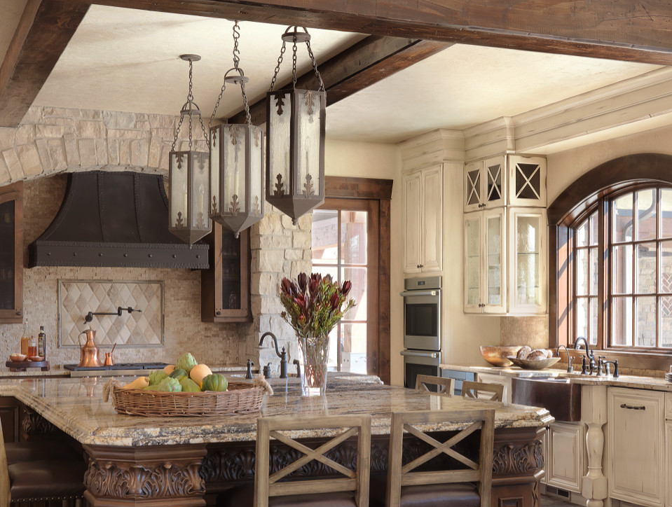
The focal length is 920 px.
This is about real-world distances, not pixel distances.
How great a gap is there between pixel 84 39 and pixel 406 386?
4.54 metres

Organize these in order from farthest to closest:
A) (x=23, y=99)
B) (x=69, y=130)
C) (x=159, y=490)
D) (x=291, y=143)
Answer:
(x=69, y=130) → (x=23, y=99) → (x=291, y=143) → (x=159, y=490)

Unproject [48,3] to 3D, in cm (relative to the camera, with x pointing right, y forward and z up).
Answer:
(-127, 421, 110)

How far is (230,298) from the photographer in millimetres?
8137

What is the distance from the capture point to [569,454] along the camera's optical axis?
20.2 feet

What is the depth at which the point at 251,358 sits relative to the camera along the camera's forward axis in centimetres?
812

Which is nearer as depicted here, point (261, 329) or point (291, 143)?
point (291, 143)

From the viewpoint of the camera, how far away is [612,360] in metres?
6.65

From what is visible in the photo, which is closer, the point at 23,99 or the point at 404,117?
the point at 23,99

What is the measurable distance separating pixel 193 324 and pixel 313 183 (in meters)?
4.74

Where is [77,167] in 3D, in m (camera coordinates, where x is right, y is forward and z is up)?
(-2.04, 7.42, 0.67)

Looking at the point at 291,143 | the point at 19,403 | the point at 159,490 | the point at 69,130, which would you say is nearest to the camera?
the point at 159,490

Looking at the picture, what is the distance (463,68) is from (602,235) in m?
1.99

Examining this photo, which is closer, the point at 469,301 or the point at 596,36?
the point at 596,36

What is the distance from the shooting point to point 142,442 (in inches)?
125

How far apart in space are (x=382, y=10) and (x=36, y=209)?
5.28 metres

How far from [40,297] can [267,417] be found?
512 cm

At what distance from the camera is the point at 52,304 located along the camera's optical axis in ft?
26.1

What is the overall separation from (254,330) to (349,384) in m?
2.13

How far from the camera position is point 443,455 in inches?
151

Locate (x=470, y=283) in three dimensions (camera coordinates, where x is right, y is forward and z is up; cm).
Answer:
(117, 797, -26)

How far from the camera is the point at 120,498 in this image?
322cm

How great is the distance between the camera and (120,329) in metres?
8.18
